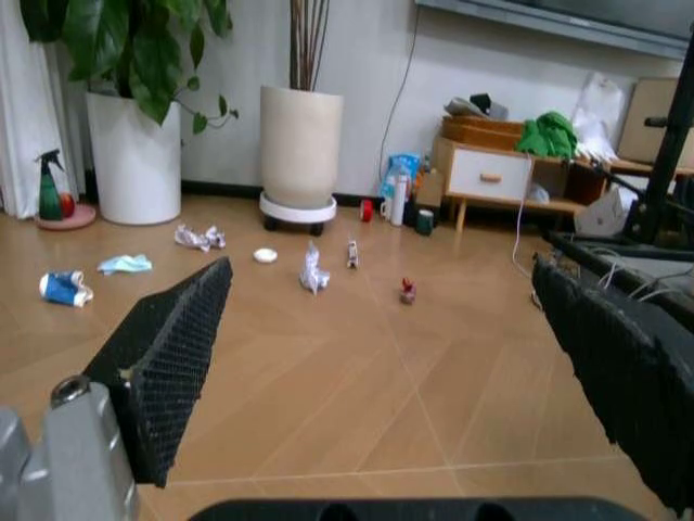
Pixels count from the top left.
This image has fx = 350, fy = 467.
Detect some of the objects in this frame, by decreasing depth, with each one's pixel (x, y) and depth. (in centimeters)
1. blue plastic bag: [398, 164]; 202.9 cm
2. green cloth: [552, 135]; 198.9 cm
3. small red object: [367, 205]; 191.3 cm
4. white bottle: [402, 180]; 190.2 cm
5. white plant pot: [300, 130]; 149.8 cm
6. white plant pot: [138, 160]; 142.7 cm
7. small red object: [66, 201]; 141.8 cm
8. crumpled white paper: [184, 236]; 138.1 cm
9. white round lid: [266, 255]; 136.1 cm
10. green spray bottle: [50, 208]; 134.6 cm
11. small red object: [408, 292]; 122.7 cm
12. crumpled white paper: [311, 278]; 120.9 cm
13. light blue cloth: [121, 263]; 116.5 cm

